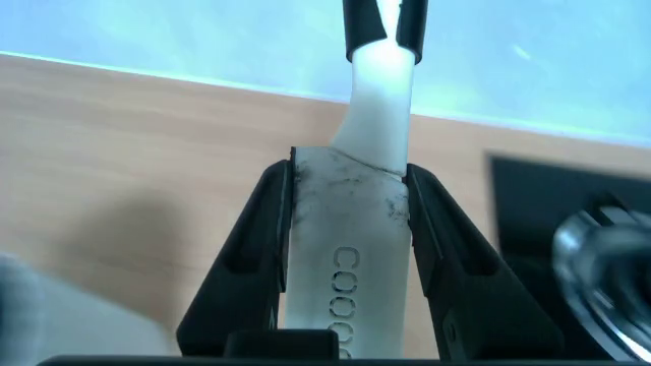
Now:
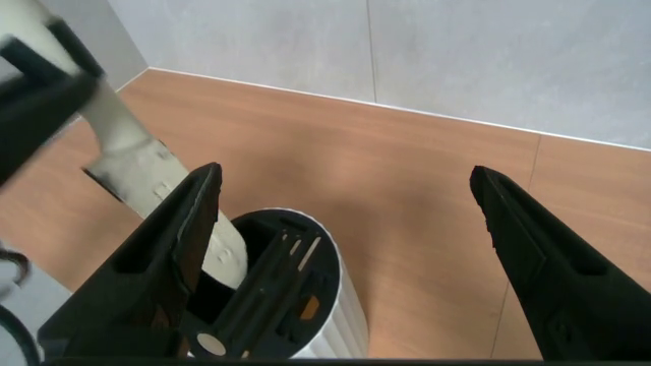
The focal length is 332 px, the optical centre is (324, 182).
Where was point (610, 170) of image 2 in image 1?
[427, 143]
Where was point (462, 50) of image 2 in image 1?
[273, 18]
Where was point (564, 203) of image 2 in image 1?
hidden
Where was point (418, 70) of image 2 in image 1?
[233, 42]
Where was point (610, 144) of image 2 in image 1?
[425, 118]
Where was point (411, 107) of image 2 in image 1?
[235, 86]
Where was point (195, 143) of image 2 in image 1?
out of view
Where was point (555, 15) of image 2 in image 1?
out of view
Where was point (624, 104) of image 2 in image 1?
[428, 78]
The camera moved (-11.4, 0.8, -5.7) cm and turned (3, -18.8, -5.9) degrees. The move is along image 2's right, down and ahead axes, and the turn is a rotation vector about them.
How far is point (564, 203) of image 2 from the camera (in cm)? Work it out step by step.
Same point in image 1: hidden, so can't triangulate
Depth by eye ~ 49.6 cm
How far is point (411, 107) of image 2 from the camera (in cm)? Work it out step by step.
Same point in image 1: (235, 86)
Lens distortion: small
With the camera's turn undone = (235, 86) rotated by (-3, 18.8, 5.9) degrees = (355, 104)
Shift in x = 355 - 411 = -56 px
Pixels from centre = 355 - 324 = 31 px
Depth = (focal length * move right - pixels from centre * move ahead) / shift = (332 * (-11.4) - 31 * (-5.7)) / (-56) = (-3784.8 - (-176.7)) / (-56) = -3608.1 / (-56) = 64.4 cm
